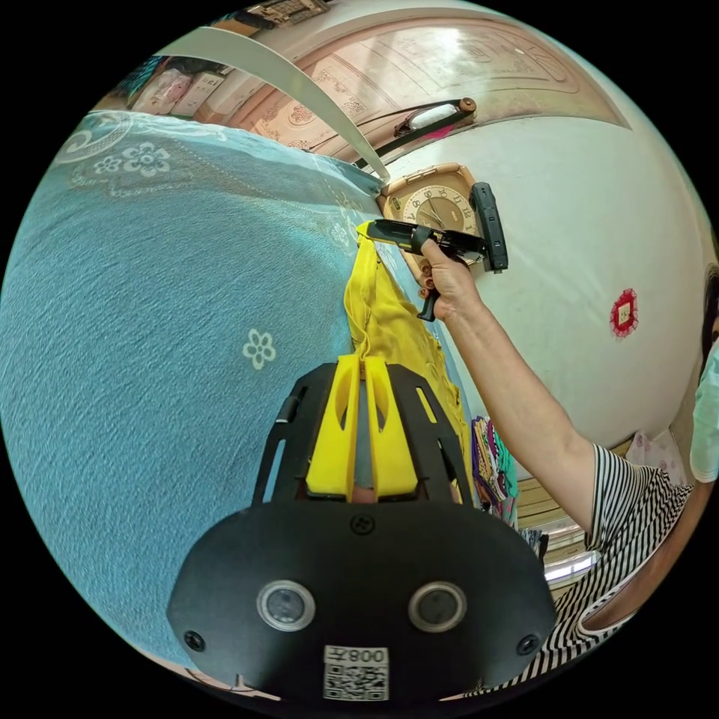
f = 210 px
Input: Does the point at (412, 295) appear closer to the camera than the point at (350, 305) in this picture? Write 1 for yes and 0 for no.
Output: 0
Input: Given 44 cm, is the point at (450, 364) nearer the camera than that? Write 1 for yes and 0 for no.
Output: 0
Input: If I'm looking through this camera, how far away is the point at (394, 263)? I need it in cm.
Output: 68.6 cm
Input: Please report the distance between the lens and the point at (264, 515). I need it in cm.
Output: 4.7 cm
